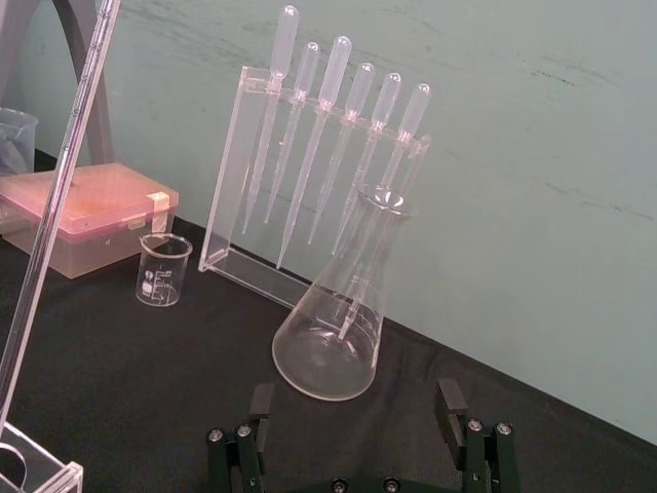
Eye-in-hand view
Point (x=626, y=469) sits 33.8cm from the camera.
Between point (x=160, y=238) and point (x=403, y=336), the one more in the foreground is point (x=160, y=238).
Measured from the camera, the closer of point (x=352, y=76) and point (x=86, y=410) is point (x=86, y=410).
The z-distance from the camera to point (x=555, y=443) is 33.9cm.
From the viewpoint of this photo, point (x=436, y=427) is 31.3cm away.
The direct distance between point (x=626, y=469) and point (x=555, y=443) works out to 6.2cm.
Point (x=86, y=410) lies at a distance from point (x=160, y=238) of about 14.4cm.
